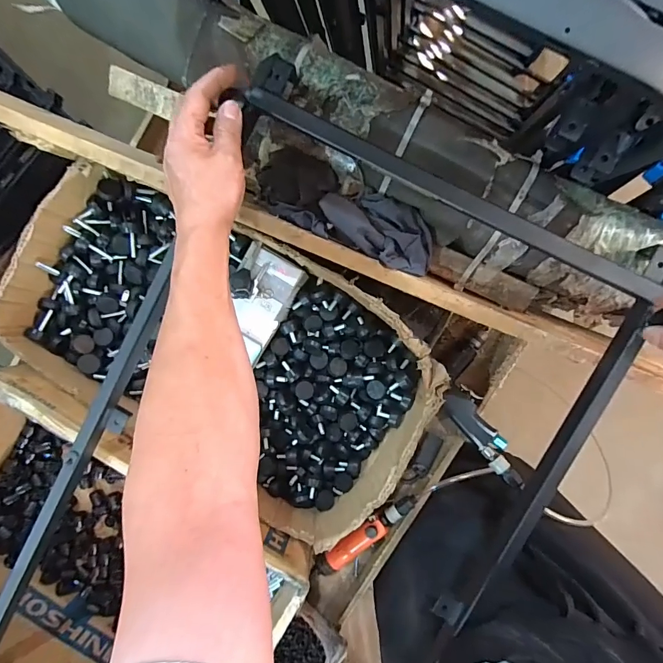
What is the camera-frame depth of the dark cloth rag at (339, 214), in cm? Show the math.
Opposite edges: (258, 171), (433, 249)
Real size across the view ≈ 22.9 cm
Apparent size = √((433 − 258)² + (249 − 171)²) = 192 px
Focal length ≈ 400 px
Depth = focal length × real size ÷ apparent size = 400 × 22.9 ÷ 192 = 47.7 cm
